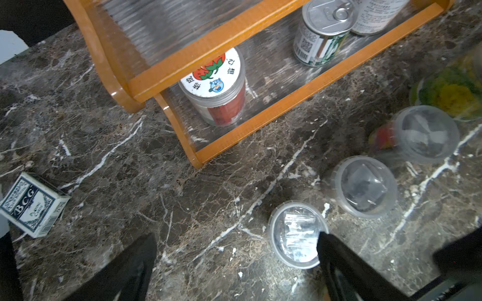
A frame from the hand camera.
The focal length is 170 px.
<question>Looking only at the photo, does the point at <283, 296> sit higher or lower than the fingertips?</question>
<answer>Lower.</answer>
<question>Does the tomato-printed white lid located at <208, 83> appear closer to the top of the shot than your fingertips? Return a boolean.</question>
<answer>True.</answer>
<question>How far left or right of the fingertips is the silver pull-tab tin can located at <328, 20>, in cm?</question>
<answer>Right: 12.7 cm.</answer>
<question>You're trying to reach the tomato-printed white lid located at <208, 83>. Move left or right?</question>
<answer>Left.</answer>
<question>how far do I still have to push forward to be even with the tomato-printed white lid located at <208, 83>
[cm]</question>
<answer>~14.3 cm.</answer>
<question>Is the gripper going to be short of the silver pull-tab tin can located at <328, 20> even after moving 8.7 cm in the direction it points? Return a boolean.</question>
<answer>True</answer>
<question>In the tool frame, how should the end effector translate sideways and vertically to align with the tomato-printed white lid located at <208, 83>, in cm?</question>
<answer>Left: 3.3 cm; up: 6.0 cm.</answer>
